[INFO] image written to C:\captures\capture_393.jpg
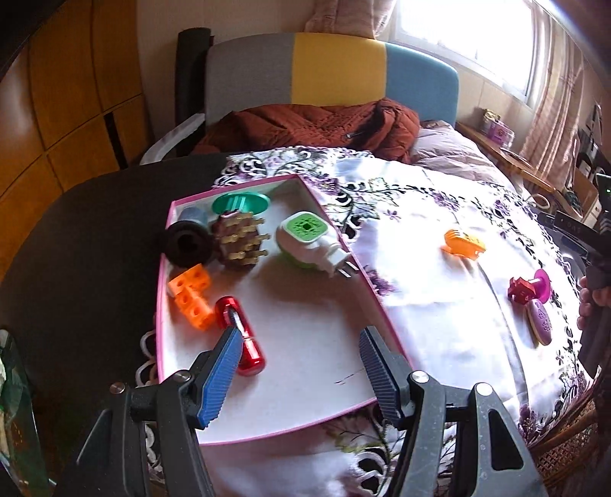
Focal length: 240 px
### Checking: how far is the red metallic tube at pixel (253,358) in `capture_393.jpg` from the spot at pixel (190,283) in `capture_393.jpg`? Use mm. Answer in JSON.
{"value_mm": 98}

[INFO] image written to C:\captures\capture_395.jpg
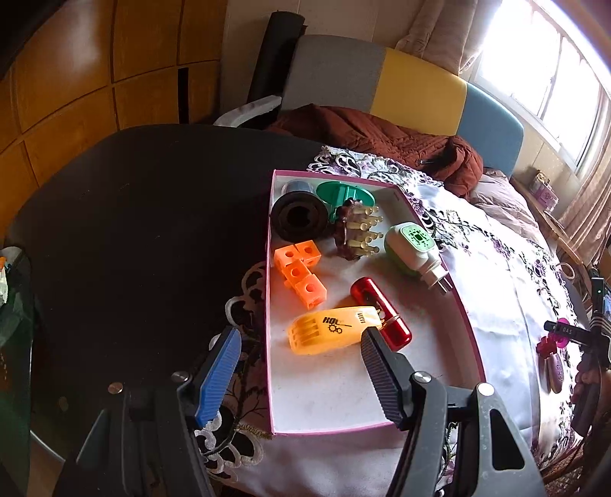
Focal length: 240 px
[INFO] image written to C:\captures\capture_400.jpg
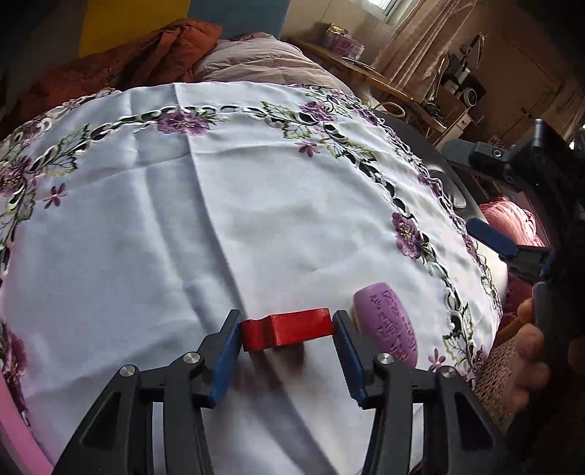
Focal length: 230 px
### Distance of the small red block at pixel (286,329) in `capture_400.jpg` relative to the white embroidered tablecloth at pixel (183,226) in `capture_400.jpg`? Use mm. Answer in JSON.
{"value_mm": 98}

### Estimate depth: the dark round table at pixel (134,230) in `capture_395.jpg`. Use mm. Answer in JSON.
{"value_mm": 234}

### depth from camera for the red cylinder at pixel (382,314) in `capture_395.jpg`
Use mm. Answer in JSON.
{"value_mm": 181}

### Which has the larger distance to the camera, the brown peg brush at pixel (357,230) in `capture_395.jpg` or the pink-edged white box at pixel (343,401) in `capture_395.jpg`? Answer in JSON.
{"value": "brown peg brush"}

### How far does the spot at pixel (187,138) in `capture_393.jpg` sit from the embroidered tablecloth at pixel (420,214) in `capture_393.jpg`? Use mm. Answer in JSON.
{"value_mm": 998}

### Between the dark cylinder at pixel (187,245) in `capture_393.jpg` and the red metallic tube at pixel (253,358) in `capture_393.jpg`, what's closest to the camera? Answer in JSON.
{"value": "red metallic tube"}

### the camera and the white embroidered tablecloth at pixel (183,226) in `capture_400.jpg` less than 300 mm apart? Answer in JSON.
{"value": true}

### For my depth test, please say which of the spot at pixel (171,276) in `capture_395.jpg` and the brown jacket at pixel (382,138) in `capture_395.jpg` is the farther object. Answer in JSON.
{"value": "brown jacket at pixel (382,138) in `capture_395.jpg`"}

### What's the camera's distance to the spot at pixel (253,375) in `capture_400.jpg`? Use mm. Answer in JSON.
{"value_mm": 113}

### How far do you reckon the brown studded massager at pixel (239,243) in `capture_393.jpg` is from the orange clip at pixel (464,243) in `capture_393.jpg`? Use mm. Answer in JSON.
{"value_mm": 283}

